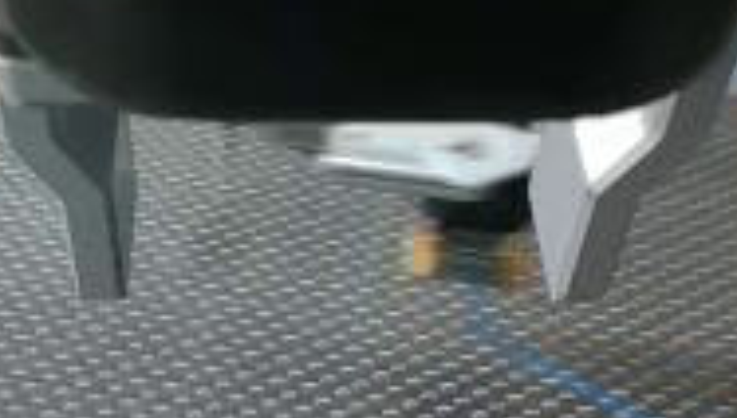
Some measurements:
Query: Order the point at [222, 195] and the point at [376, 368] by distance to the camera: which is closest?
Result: point at [376, 368]
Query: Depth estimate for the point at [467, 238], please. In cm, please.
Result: 69.3
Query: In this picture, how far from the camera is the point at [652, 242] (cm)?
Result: 87.0
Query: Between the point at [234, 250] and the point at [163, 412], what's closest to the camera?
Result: point at [163, 412]
